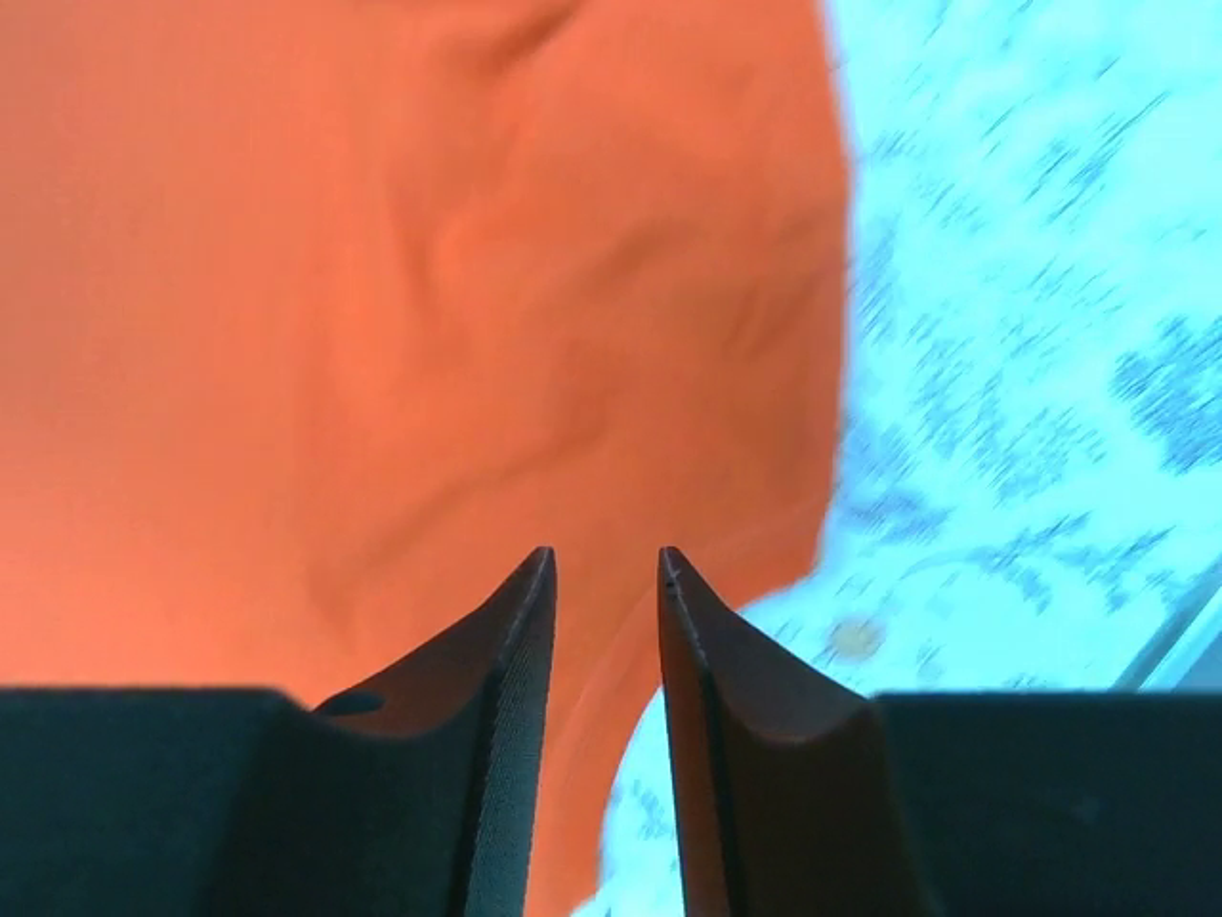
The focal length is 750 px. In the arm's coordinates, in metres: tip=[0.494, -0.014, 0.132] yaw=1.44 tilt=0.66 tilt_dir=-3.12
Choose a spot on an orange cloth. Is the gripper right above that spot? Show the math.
Orange cloth: at (396, 295)
Spot straight below the gripper: (650, 448)
Error right in the picture ≈ -0.091 m
Error up in the picture ≈ 0.053 m
Picture right, in the arm's axes = (cos(yaw), sin(yaw)) = (cos(1.44), sin(1.44)) = (0.130, 0.991)
Picture up, in the arm's axes = (-sin(yaw), cos(yaw)) = (-0.991, 0.130)
Move = error right × picture right + error up × picture up = -0.091 × (0.130, 0.991) + 0.053 × (-0.991, 0.130) = (-0.064, -0.083) m
Target = tip + move = (0.494, -0.014) + (-0.064, -0.083) = (0.430, -0.097) m
Distance to move = √((-0.064)² + (-0.083)²) = 0.105 m
Lined up (within 0.02 m)? 0.105 ≥ 0.02, so no
